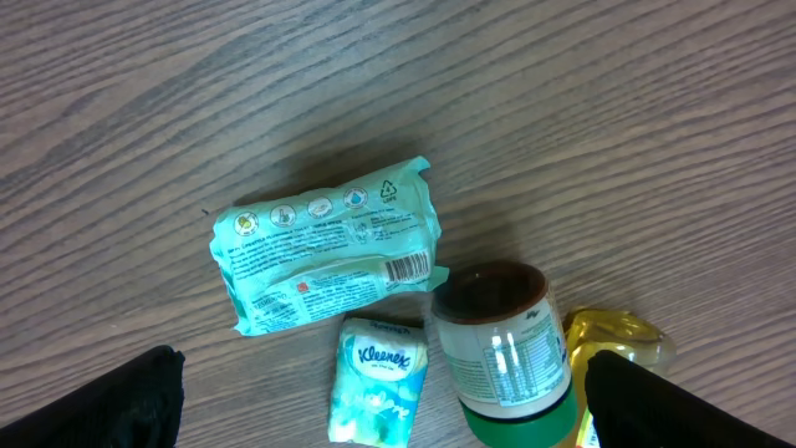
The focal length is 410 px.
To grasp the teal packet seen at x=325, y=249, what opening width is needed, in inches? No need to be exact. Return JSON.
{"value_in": 3}

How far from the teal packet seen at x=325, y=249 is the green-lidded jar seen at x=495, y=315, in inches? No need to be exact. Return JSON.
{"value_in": 4}

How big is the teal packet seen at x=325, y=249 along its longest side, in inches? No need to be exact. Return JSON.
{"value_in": 5}

